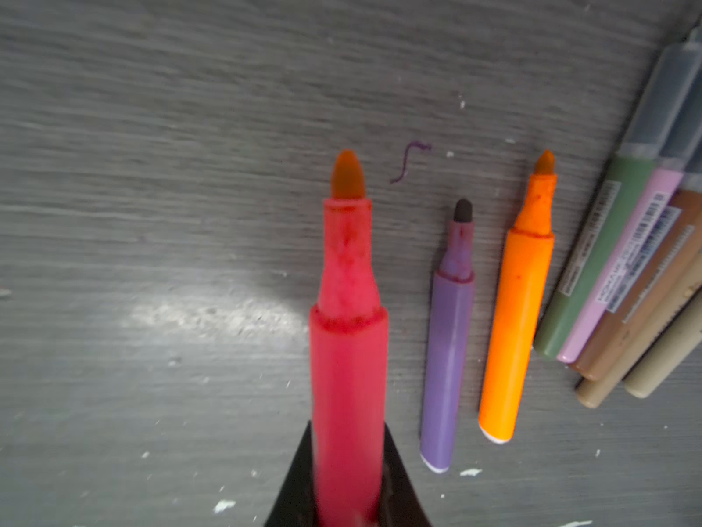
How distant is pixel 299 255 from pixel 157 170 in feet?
0.17

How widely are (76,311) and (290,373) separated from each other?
0.08m

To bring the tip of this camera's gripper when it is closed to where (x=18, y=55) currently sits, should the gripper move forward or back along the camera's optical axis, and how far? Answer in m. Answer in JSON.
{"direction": "back", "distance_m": 0.018}

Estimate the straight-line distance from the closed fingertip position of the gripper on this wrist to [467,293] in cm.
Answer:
6.2

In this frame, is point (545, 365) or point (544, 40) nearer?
point (544, 40)

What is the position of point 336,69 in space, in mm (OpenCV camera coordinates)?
(-4, -54, 88)

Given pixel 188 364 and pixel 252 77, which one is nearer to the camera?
pixel 252 77

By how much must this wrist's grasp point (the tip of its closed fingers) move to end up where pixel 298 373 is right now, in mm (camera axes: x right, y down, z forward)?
(-20, -7, 33)

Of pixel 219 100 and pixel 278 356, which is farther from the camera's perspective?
pixel 278 356

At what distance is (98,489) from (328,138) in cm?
18.1

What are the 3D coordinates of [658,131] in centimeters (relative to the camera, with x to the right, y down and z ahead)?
(10.2, -4.1, 10.0)

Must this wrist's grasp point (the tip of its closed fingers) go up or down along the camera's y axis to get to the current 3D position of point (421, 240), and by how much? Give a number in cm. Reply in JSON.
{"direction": "up", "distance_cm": 5.9}

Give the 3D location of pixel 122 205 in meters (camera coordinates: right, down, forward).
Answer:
(-0.072, -0.017, 0.092)

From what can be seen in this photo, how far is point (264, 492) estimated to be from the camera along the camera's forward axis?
0.497ft

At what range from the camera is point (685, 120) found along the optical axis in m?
0.10

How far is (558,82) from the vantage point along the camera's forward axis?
0.10 metres

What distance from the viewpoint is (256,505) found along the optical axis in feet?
0.51

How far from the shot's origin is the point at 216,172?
93mm

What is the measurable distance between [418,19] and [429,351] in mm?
109

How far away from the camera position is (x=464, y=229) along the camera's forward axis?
10.3 cm

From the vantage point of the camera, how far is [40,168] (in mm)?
85

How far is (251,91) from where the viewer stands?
0.09 m

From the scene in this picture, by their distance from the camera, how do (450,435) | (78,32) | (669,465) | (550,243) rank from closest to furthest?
(78,32), (550,243), (450,435), (669,465)

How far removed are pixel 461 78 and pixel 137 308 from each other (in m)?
0.13

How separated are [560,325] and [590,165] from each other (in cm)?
6.1

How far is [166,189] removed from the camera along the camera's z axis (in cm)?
9.3

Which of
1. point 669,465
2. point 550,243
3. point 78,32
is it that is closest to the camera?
point 78,32
